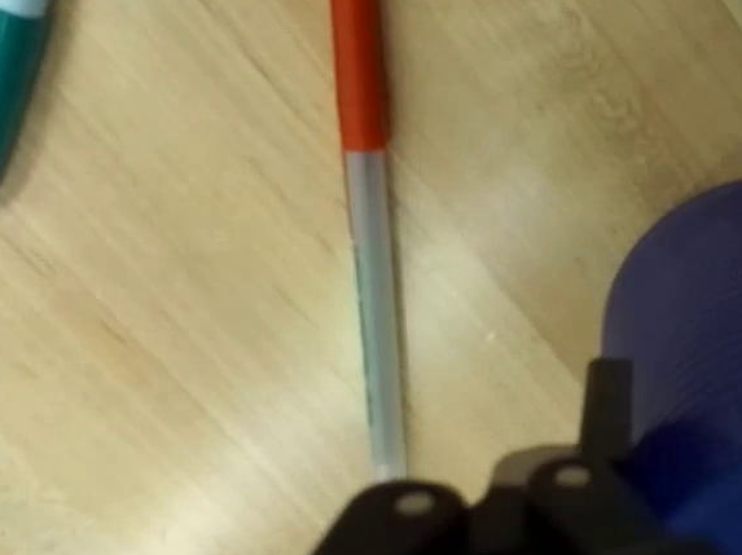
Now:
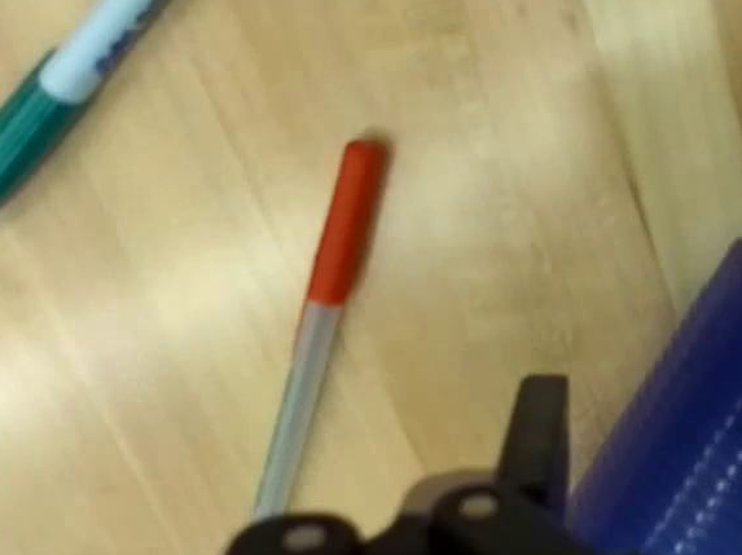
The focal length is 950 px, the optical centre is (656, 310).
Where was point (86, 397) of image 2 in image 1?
[157, 368]
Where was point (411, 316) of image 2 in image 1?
[461, 143]
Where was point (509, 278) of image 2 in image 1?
[551, 57]
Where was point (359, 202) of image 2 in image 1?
[362, 16]
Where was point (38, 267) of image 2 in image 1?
[60, 234]
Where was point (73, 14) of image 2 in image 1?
out of view
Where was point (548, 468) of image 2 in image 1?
on the gripper
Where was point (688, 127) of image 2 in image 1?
out of view
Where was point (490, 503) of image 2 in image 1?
on the gripper
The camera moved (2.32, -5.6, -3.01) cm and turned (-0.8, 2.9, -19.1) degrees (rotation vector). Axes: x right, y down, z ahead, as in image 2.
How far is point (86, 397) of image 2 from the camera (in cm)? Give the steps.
Match in image 1: (157, 368)
Lens distortion: small
With the camera's turn undone = (157, 368) rotated by (0.8, -2.9, 19.1) degrees = (106, 177)
Disparity in y = 177 - 397 = -220 px
Pixels from centre = 177 - 310 = -133 px
Depth = (focal length × move down - pixels from centre × move ahead) / disparity = (950 × (-5.6) - (-133) × (-3.01)) / (-220) = (-5320 - 400.33) / (-220) = -5720.33 / (-220) = 26.0 cm
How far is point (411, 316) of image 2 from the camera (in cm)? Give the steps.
Match in image 1: (461, 143)
Lens distortion: small
With the camera's turn undone = (461, 143) rotated by (0.8, -2.9, 19.1) degrees = (479, 64)
Disparity in y = 64 - 316 = -252 px
Pixels from centre = 64 - 310 = -246 px
Depth = (focal length × move down - pixels from centre × move ahead) / disparity = (950 × (-5.6) - (-246) × (-3.01)) / (-252) = (-5320 - 740.46) / (-252) = -6060.46 / (-252) = 24.0 cm
